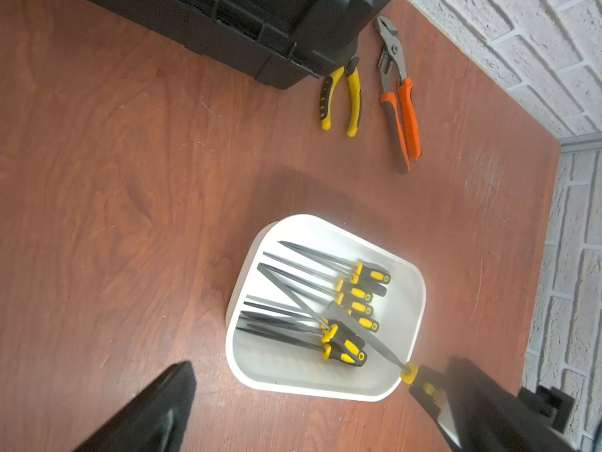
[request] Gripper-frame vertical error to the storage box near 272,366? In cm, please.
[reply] down: 18.4 cm
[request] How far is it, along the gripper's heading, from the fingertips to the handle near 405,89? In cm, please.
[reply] around 37.4 cm
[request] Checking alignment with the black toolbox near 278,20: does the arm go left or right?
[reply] left
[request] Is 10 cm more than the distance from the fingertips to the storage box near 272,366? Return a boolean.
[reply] false
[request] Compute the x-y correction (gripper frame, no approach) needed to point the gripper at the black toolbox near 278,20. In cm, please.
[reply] left: 3.2 cm, up: 11.7 cm
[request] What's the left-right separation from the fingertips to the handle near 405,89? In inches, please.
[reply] right: 4.8 in
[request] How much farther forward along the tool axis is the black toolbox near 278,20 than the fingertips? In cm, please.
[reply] around 17.7 cm
